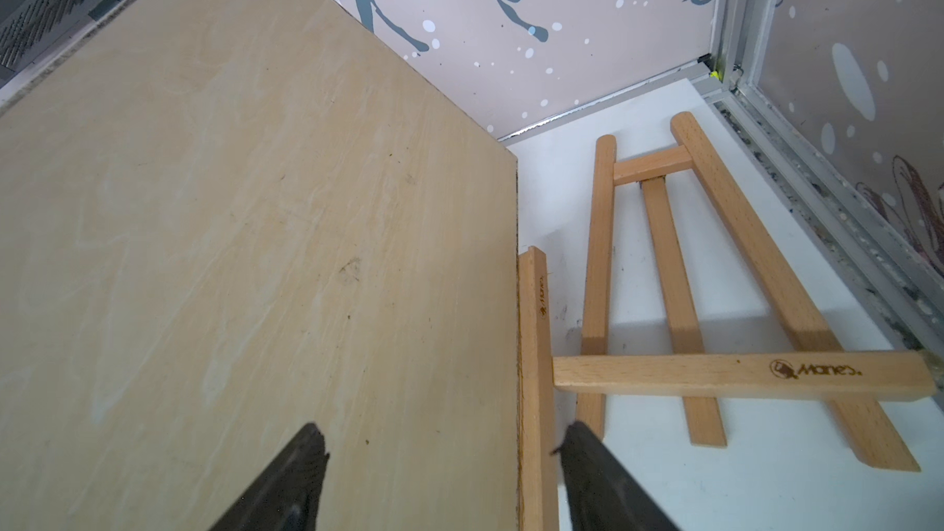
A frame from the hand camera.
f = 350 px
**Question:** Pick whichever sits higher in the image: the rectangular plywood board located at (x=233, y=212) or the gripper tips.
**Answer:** the rectangular plywood board located at (x=233, y=212)

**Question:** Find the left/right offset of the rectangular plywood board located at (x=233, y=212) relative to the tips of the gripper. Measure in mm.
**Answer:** 105 to the left

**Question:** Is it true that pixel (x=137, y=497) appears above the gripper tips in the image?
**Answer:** no

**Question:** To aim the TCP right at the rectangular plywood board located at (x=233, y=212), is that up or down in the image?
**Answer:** up

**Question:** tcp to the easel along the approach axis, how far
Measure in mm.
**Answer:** 80

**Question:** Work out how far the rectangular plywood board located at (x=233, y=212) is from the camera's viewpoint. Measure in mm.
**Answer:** 172

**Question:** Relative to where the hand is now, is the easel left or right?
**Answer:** right

